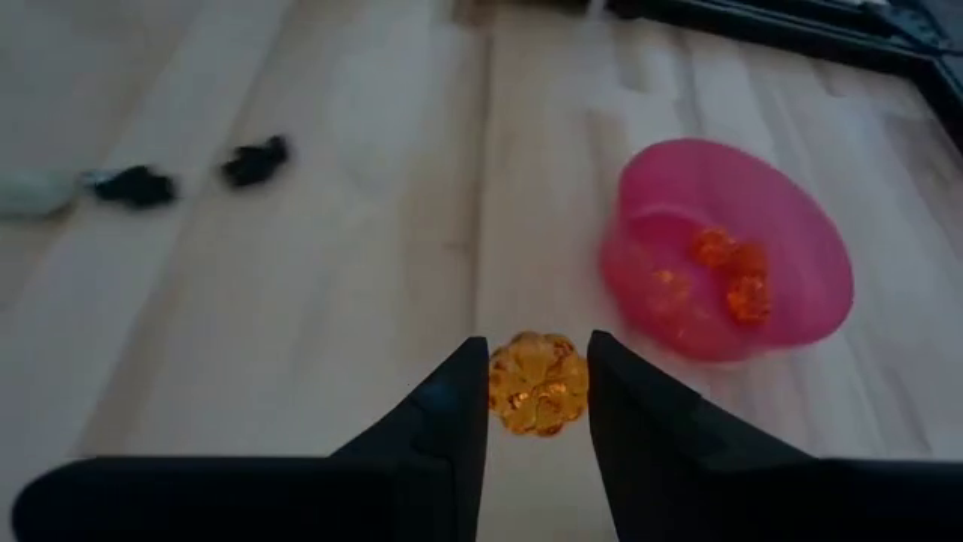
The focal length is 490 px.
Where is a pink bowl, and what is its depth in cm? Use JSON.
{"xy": [697, 187], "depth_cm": 26.8}
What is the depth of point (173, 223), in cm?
22.5
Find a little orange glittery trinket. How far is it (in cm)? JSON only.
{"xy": [536, 369], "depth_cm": 10.3}
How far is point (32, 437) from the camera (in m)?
0.171
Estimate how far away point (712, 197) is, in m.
0.270
